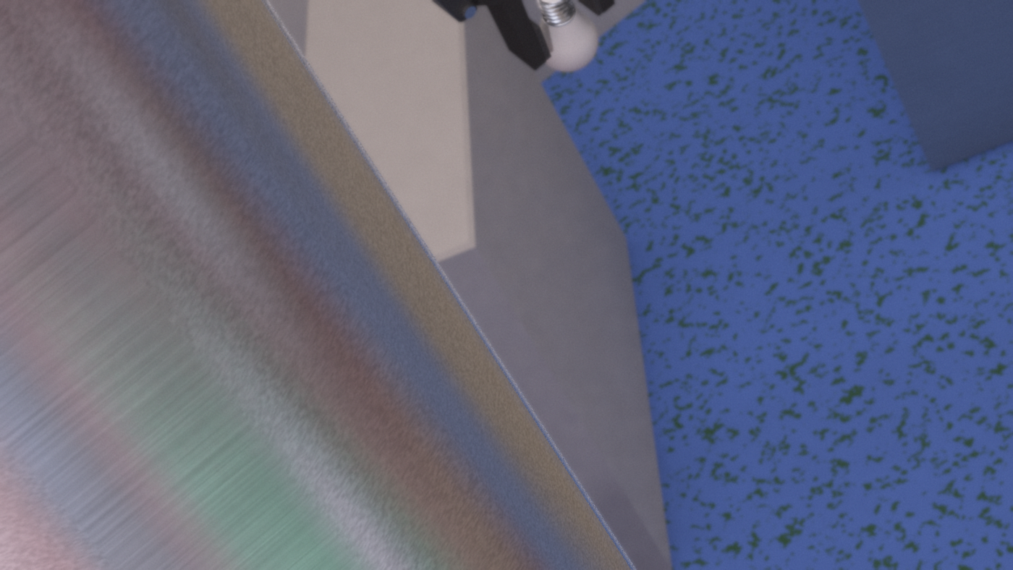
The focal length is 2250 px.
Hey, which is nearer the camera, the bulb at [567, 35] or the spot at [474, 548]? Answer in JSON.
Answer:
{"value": "spot at [474, 548]"}
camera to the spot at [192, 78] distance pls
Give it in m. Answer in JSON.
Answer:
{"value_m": 0.20}
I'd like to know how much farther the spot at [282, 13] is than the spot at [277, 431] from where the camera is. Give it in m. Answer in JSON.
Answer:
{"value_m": 2.31}
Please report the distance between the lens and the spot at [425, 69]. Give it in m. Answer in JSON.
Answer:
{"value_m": 2.02}
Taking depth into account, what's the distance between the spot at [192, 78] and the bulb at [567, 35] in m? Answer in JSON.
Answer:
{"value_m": 0.57}
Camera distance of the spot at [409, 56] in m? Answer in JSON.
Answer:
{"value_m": 2.05}
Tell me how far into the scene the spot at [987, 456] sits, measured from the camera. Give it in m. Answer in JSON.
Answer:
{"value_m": 1.97}
